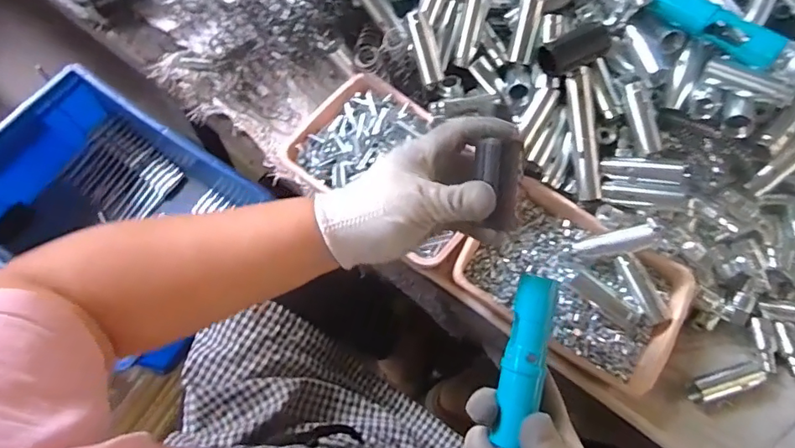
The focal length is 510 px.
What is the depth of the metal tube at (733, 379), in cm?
48.5
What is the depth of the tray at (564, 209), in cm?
49.7
